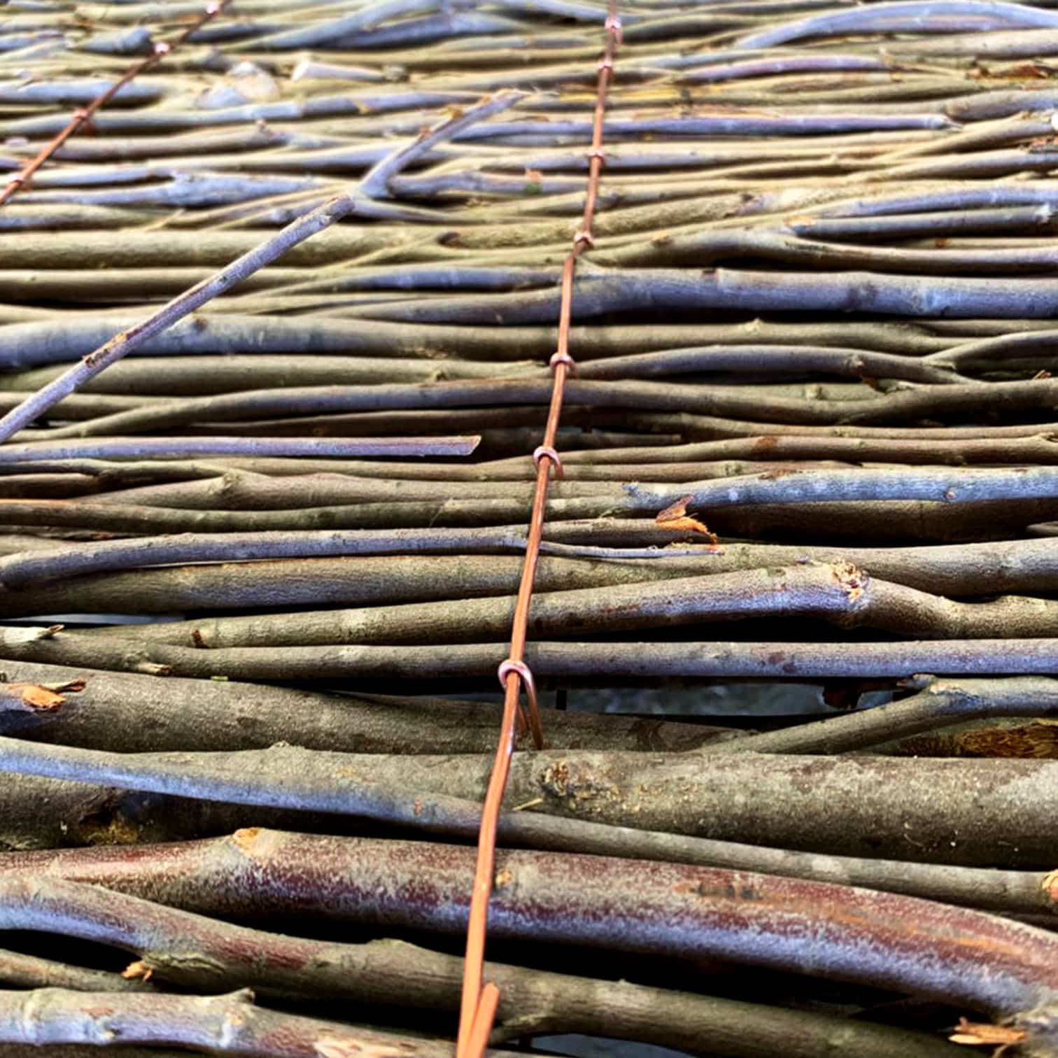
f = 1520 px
Give the 3D distance separating point column 735, row 478 and the copper wire loop at column 529, row 695. Give it in inches. Answer: Best guess: 4.9 inches.
Give the 3D distance separating point column 600, row 612 and point column 315, row 556. Give it in inches. Answer: Best guess: 4.0 inches.
What's the distance to point column 600, row 612 from the camera position? Give it in inches. Answer: About 18.8 inches from the camera.
What is the distance between the camera and point column 315, row 556? Give it in inches. Answer: About 20.2 inches from the camera.
camera to the copper wire loop at column 529, row 695 distance pls
Give it in inches. Answer: That's 17.3 inches.
